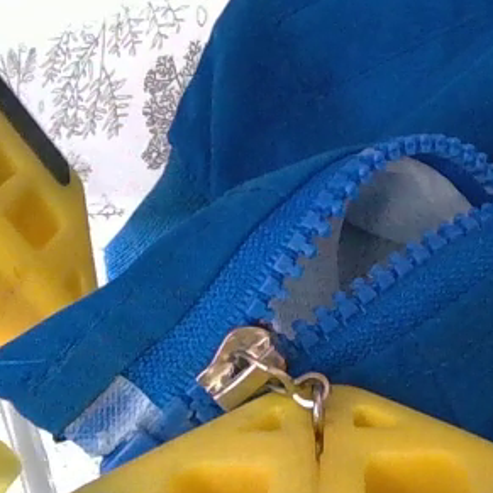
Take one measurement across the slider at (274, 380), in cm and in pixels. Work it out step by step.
True span: about 1.6 cm
Edge pixels: (213, 359), (327, 399)
Apparent span = sqrt((327 - 213)^2 + (399 - 359)^2) = 121 px
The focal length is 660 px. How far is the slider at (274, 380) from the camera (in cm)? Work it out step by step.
Depth = focal length * true span / apparent span = 660 * 1.6 / 121 = 8.7 cm
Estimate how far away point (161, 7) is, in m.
0.27
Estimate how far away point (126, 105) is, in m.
0.26
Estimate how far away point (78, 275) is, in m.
0.13
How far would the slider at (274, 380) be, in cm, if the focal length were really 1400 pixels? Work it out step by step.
Depth = focal length * true span / apparent span = 1400 * 1.6 / 121 = 18.5 cm
